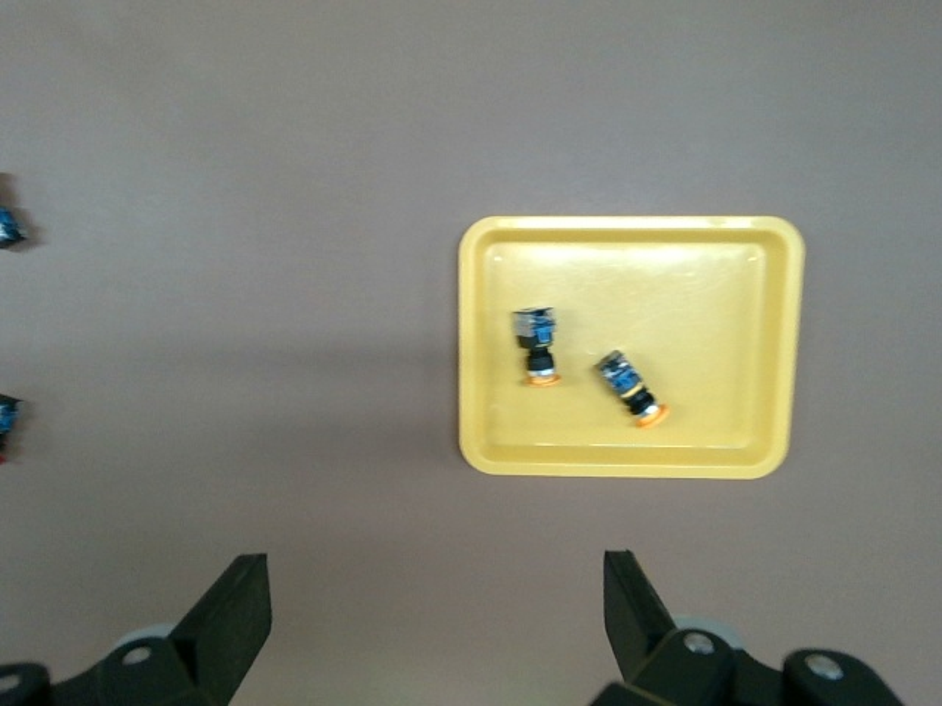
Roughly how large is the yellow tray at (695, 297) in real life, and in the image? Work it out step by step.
Real size ≈ 33.5 cm
Edges: (459, 347), (795, 347)
Size in pixels = 795 - 459 = 336 px
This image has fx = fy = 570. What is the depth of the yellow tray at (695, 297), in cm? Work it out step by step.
Depth = focal length · real size / size in pixels = 570 · 33.5 / 336 = 56.8 cm
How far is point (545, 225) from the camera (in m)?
0.563
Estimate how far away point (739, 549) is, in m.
0.618
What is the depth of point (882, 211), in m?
0.558
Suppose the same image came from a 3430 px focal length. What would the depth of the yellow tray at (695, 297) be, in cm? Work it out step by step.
Depth = focal length · real size / size in pixels = 3430 · 33.5 / 336 = 342.0 cm
